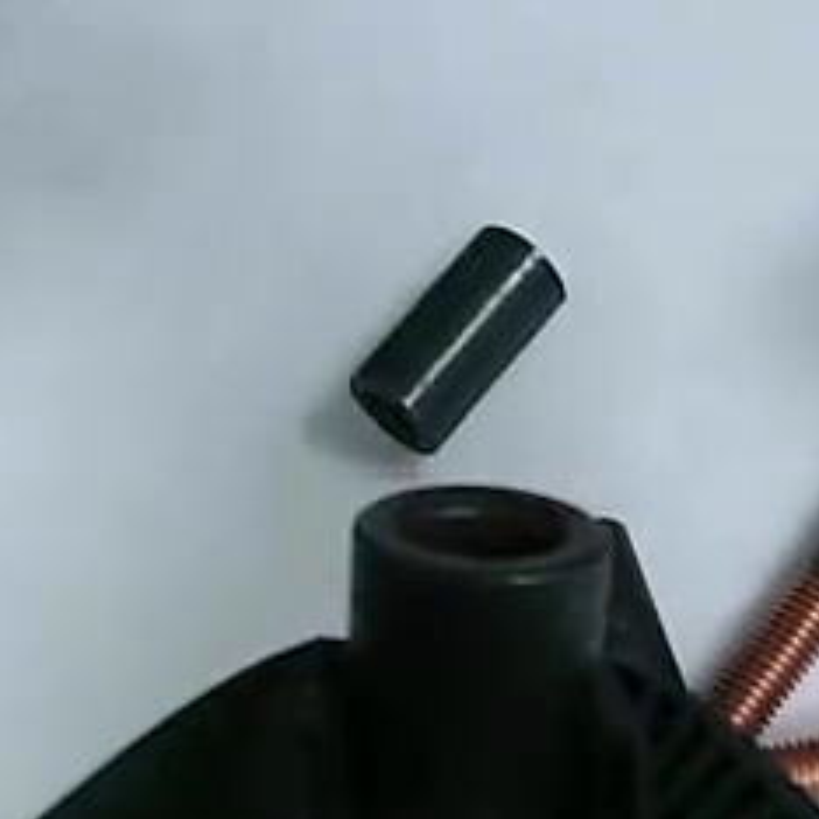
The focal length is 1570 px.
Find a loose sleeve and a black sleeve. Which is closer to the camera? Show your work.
Loose sleeve: at (460, 334), depth ≈ 24.0 cm
Black sleeve: at (481, 589), depth ≈ 11.9 cm
Comparison: 11.9 < 24.0
Answer: black sleeve
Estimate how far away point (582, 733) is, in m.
0.127
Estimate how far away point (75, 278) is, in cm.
27.0
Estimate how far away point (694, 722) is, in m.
0.125
